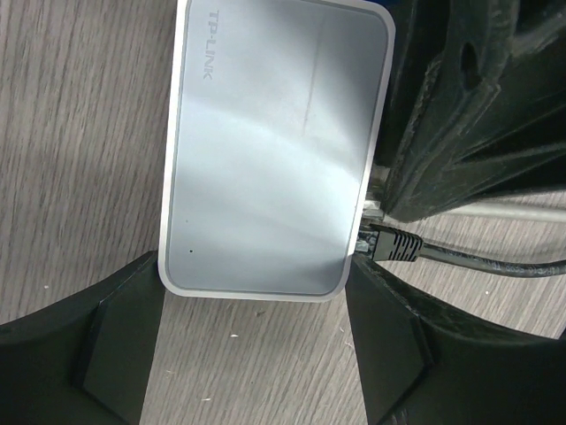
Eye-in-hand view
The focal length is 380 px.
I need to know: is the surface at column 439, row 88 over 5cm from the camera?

yep

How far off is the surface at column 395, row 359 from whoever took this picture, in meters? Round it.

0.09m

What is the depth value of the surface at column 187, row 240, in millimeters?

126mm

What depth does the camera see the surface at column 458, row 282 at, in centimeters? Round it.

19cm

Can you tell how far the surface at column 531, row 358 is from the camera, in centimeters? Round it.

5cm

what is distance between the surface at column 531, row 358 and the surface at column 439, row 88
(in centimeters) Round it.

6cm

